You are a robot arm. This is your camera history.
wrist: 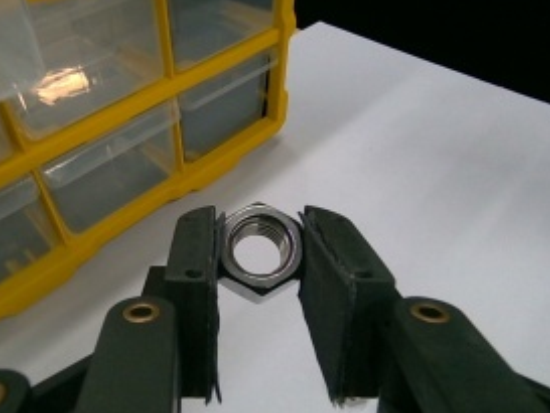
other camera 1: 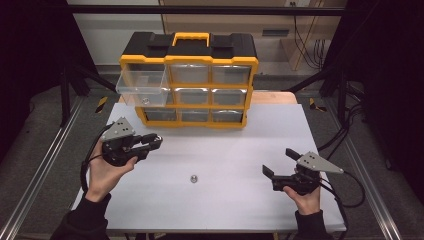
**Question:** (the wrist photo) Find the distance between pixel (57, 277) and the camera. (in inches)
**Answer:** 13 in

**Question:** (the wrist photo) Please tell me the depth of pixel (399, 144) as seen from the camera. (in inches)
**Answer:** 19 in

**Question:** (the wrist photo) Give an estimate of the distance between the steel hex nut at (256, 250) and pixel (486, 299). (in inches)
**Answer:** 7 in

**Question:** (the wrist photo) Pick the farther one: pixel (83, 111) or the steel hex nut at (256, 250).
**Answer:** The steel hex nut at (256, 250)

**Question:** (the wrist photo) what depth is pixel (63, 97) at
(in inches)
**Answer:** 10 in

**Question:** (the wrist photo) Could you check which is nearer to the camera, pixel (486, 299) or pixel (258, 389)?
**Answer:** Pixel (258, 389)

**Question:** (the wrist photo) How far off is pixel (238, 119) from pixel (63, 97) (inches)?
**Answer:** 8 in

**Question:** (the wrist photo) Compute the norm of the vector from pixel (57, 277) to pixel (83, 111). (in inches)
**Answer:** 5 in

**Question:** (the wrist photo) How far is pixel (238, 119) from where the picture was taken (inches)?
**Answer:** 17 in

